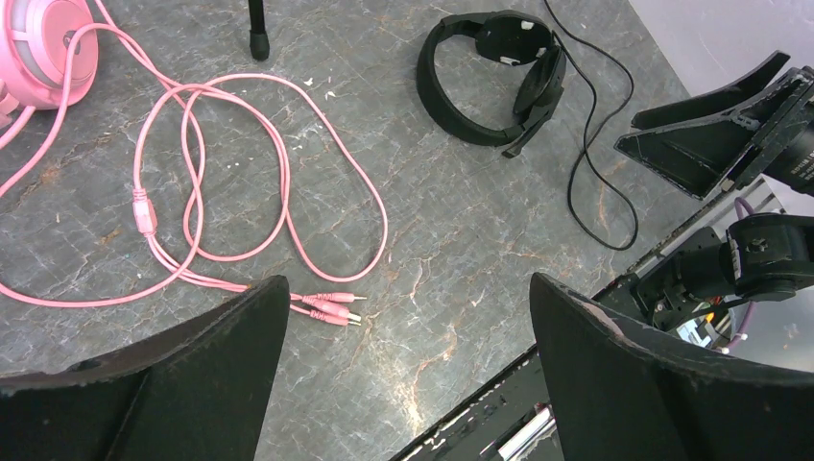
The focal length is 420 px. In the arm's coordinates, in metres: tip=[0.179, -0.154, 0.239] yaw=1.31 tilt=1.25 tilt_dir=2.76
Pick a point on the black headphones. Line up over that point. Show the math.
Black headphones: at (513, 37)
Where the gripper would land: (315, 339)
Error right in the image ≈ 0.201 m
Error up in the image ≈ 0.354 m
Image right, in the arm's axes = (cos(yaw), sin(yaw)) = (cos(1.31), sin(1.31)) = (0.258, 0.966)
Image up, in the arm's axes = (-sin(yaw), cos(yaw)) = (-0.966, 0.258)
Move = error right × image right + error up × image up = 0.201 × (0.258, 0.966) + 0.354 × (-0.966, 0.258) = (-0.290, 0.285) m
Target = tip + move = (0.179, -0.154) + (-0.290, 0.285) = (-0.111, 0.131) m
Distance to move = √((-0.290)² + 0.285²) = 0.407 m
Already lined up (within 0.02 m)? 0.407 ≥ 0.02, so no
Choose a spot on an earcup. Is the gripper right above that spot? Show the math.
Earcup: at (40, 23)
Where the gripper would land: (315, 339)
Error right in the image ≈ -0.204 m
Error up in the image ≈ 0.188 m
Image right, in the arm's axes = (cos(yaw), sin(yaw)) = (cos(1.31), sin(1.31)) = (0.258, 0.966)
Image up, in the arm's axes = (-sin(yaw), cos(yaw)) = (-0.966, 0.258)
Move = error right × image right + error up × image up = -0.204 × (0.258, 0.966) + 0.188 × (-0.966, 0.258) = (-0.234, -0.149) m
Target = tip + move = (0.179, -0.154) + (-0.234, -0.149) = (-0.055, -0.303) m
Distance to move = √((-0.234)² + (-0.149)²) = 0.277 m
Lined up (within 0.02 m)? 0.277 ≥ 0.02, so no
